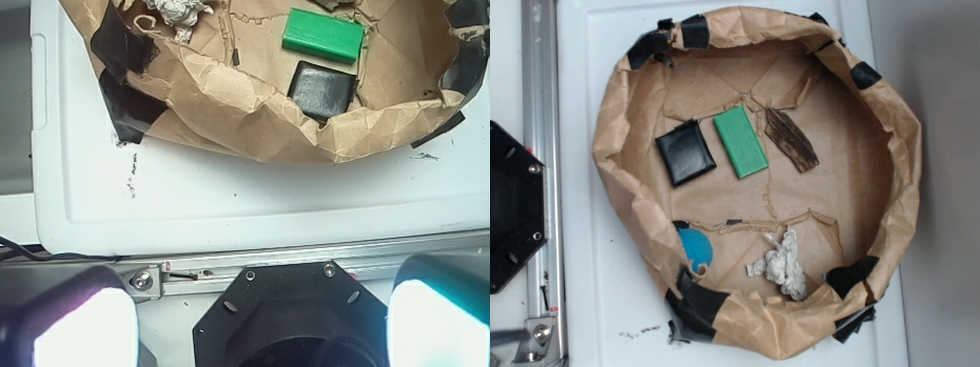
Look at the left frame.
| the smooth green block near (324, 35) z distance from camera | 26 cm |
| distance from camera to the spot at (317, 63) | 28 cm |
| distance camera to the crumpled white wad near (179, 4) | 26 cm |
| camera depth of the spot at (417, 186) | 28 cm |
| more distant: the spot at (185, 182) or the spot at (120, 62) | The spot at (185, 182) |
| distance camera to the white plastic lid near (277, 195) | 29 cm |
| the spot at (339, 202) camera distance | 29 cm |
